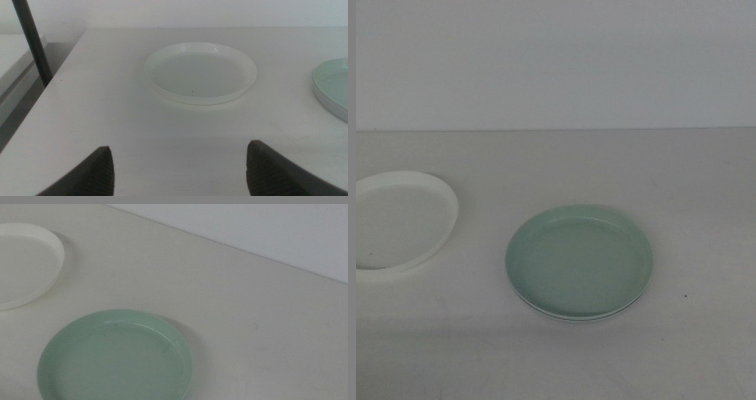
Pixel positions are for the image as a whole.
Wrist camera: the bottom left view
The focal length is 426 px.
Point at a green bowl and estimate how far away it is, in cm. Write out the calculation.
Pixel: (115, 372)
Opposite edges: (37, 372), (192, 372)
Apparent size = 192 − 37 = 155 px
Real size ≈ 18.3 cm
Depth = focal length × real size ÷ apparent size = 426 × 18.3 ÷ 155 = 50.3 cm
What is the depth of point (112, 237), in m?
0.691
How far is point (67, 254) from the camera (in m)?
0.670
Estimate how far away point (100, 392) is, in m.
0.500
